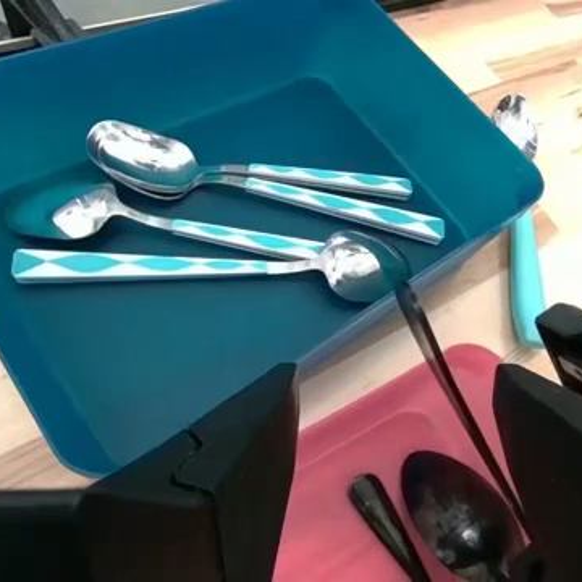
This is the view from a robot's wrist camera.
Taking image rows numbered from the bottom, is the row of the black spoon near (461, 514) minus the row of the turquoise-handled spoon near (65, 212) negative or positive?
a. positive
b. negative
b
If the gripper slid straight sideways into the black spoon near (461, 514), which side of the black spoon near (461, 514), as the camera sees it, would take the hit, right or left?
a. left
b. right
a
To approach the black spoon near (461, 514) from its side facing toward the gripper, should you come in from the left or right, in the camera's view?
a. left
b. right
a
In a selfie-style mirrored version of this photo, is the turquoise-handled spoon near (65, 212) on the left side?
a. yes
b. no
b
